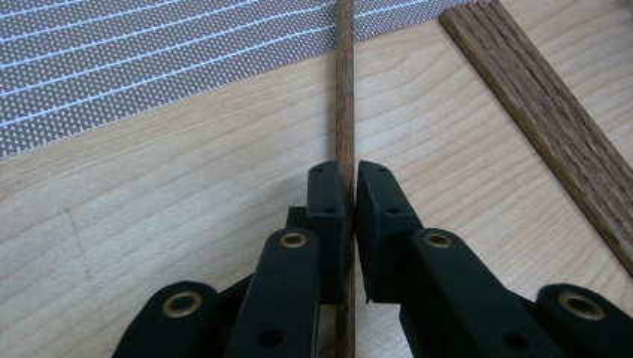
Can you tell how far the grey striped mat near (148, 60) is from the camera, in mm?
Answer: 129 mm
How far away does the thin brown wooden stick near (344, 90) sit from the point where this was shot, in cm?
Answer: 12.1 cm
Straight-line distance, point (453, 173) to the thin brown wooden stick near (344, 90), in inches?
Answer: 2.2 in
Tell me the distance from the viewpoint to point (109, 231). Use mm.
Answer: 103 mm
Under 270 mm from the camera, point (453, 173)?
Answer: yes
